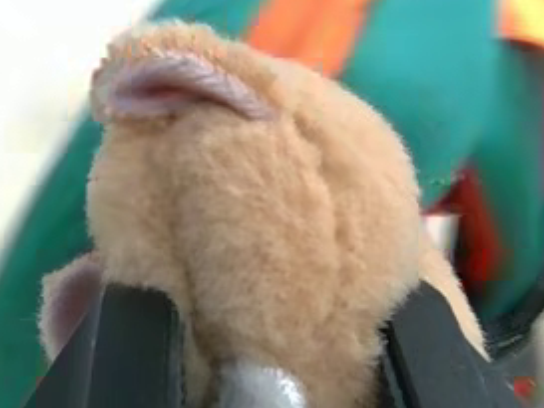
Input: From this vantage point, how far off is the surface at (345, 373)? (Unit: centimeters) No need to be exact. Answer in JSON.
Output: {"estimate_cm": 7}
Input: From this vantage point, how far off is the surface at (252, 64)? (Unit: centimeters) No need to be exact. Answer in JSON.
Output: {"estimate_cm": 8}
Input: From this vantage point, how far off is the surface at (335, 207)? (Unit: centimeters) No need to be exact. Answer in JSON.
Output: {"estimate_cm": 8}
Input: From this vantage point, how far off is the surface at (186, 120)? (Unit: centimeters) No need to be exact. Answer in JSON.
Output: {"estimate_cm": 8}
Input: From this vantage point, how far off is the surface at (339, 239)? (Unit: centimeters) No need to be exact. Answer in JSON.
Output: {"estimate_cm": 8}
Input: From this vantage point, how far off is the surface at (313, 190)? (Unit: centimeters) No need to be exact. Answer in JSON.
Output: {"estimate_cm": 8}
